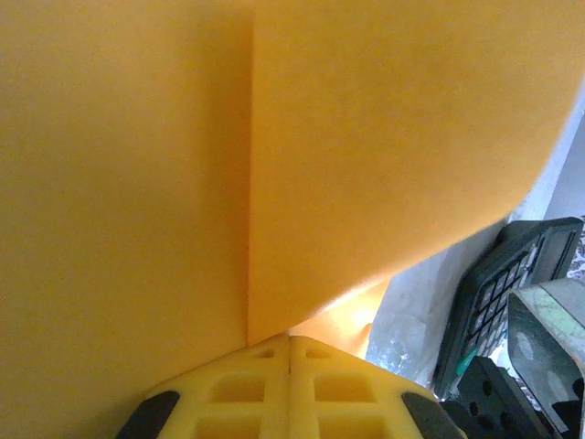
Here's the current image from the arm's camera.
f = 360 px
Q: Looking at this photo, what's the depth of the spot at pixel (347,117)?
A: 7.5 cm.
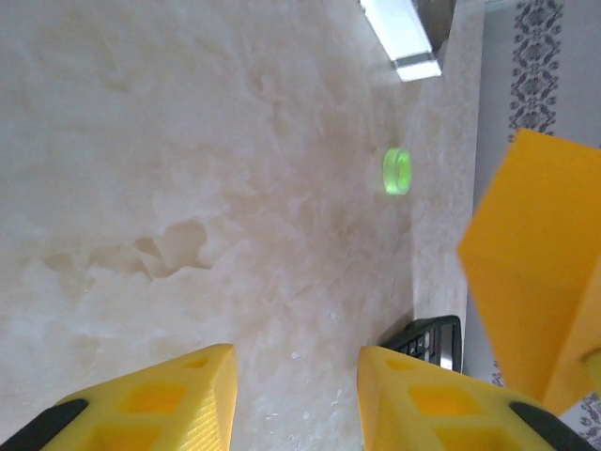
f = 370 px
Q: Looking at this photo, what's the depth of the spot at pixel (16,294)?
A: 13.2 cm.
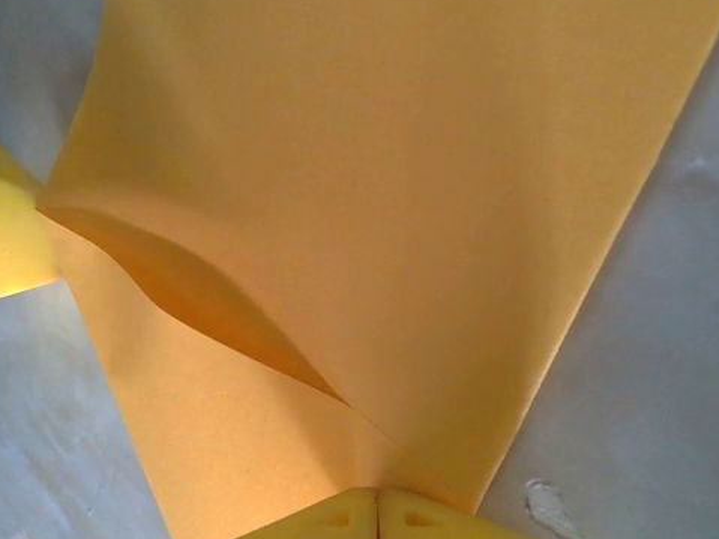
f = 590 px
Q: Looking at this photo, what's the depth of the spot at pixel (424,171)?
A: 7.7 cm.
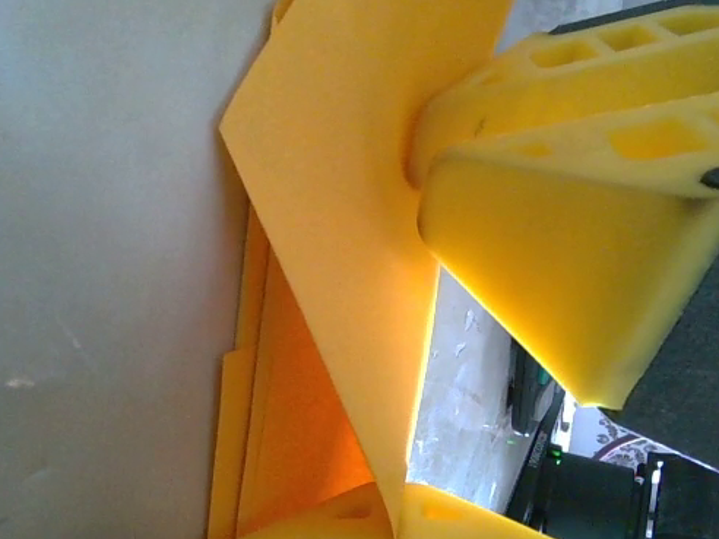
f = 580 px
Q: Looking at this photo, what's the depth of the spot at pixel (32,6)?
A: 4.7 cm.
